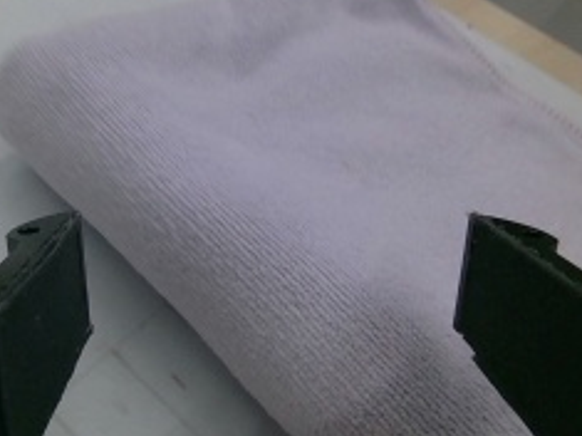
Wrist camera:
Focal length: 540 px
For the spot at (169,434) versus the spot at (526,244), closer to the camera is the spot at (526,244).
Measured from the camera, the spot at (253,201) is 12cm away.
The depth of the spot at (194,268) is 12cm.
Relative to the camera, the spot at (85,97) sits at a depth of 12cm.
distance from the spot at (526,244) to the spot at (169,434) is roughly 8cm
